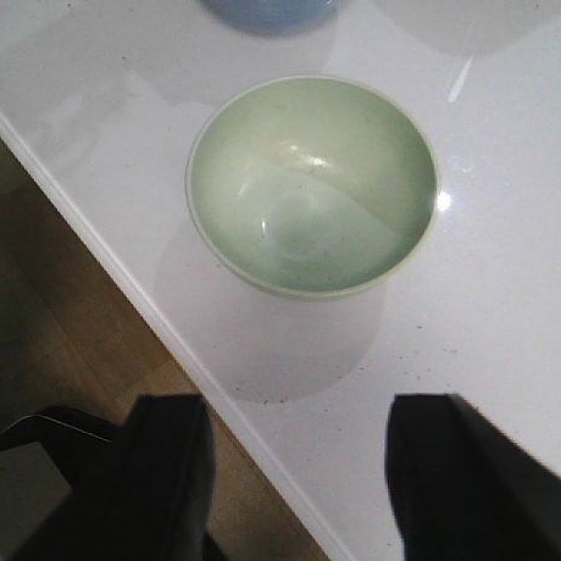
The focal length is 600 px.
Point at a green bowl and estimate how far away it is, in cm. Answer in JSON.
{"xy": [311, 182], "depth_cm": 37.3}
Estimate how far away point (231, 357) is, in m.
0.35
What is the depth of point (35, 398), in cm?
120.9
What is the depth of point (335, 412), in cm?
33.9
